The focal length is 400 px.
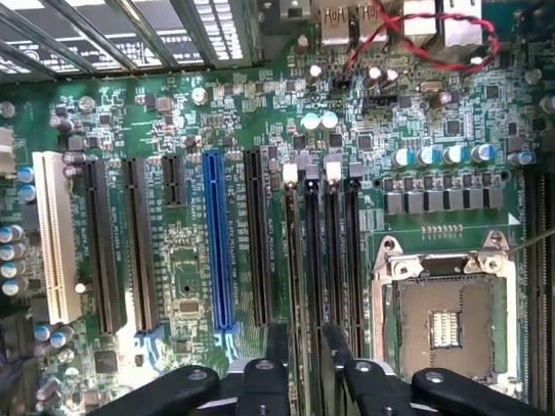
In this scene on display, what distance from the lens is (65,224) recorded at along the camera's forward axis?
0.202 metres

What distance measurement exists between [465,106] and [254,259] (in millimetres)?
134

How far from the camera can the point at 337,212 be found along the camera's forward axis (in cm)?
20.6

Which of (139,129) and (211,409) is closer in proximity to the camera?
(211,409)

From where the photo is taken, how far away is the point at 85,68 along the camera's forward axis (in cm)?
19.8

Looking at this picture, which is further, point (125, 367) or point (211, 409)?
point (125, 367)

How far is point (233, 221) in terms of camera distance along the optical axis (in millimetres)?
211

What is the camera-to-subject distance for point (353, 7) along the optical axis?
19.2 centimetres

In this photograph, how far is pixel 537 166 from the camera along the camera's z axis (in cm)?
20.6

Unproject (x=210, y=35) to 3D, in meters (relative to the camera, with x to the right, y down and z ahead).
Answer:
(-0.027, -0.071, 0.166)

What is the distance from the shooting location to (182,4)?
13.8 centimetres

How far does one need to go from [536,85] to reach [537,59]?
1.3 cm

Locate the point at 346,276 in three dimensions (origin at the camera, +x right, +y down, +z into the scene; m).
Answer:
(0.036, 0.036, 0.209)

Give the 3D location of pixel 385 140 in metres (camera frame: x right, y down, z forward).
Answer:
(0.056, -0.035, 0.209)

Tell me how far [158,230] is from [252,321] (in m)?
0.069

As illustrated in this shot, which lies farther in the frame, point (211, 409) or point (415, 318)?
point (415, 318)

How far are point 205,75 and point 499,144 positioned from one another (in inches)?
6.14

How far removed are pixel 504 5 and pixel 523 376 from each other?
0.630 ft

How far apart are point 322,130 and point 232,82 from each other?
5.2cm

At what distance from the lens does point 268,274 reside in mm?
208

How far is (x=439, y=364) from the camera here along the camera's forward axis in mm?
212
